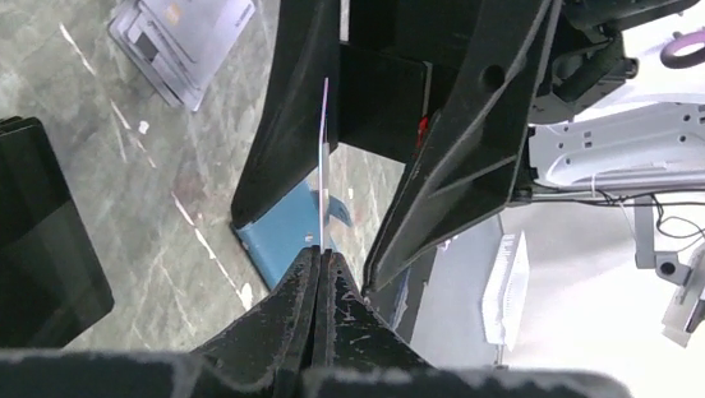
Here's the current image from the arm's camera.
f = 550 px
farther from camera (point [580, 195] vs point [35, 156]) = point [580, 195]
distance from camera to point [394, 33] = 9 inches
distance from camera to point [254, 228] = 13 inches
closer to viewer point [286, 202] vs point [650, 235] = point [286, 202]
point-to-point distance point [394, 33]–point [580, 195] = 32 inches
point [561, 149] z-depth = 22 inches
